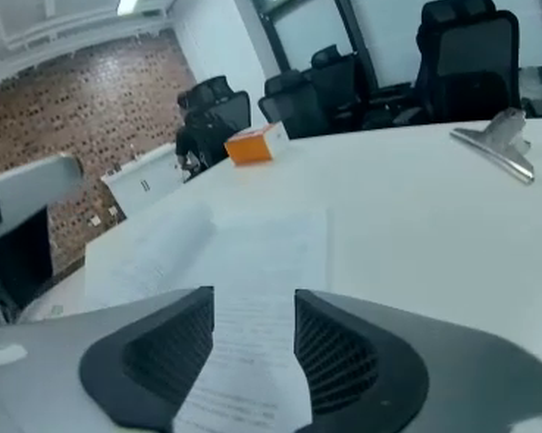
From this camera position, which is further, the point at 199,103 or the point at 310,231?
the point at 199,103

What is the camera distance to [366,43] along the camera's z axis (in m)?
1.514

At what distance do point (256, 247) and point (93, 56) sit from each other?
3199 mm

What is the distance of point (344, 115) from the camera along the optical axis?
1.196m

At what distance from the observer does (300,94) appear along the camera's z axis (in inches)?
60.53

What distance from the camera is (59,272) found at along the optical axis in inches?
77.75

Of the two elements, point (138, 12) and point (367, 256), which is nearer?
point (367, 256)

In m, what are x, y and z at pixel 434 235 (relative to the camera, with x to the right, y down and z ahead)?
(0.139, 0.020, 0.169)

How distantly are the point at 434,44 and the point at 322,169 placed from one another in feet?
3.587

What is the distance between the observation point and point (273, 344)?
0.478ft

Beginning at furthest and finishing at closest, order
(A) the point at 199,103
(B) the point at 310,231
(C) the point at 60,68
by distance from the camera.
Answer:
1. (C) the point at 60,68
2. (A) the point at 199,103
3. (B) the point at 310,231

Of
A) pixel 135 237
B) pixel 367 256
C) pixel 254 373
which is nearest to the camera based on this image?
pixel 254 373

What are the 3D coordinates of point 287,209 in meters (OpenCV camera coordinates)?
(0.022, -0.010, 0.296)

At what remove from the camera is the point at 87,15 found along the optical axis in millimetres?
1263

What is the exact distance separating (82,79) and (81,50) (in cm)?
39.5

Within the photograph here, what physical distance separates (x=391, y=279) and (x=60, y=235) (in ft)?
10.107

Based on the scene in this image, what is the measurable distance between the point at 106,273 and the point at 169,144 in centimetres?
276.6

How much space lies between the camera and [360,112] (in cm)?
169.5

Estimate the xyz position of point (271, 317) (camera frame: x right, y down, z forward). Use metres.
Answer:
(0.001, 0.078, 0.165)

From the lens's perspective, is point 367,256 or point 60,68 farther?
point 60,68

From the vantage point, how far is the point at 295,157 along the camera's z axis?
463 mm

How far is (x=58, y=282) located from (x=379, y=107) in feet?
12.290

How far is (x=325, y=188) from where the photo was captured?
0.307 meters
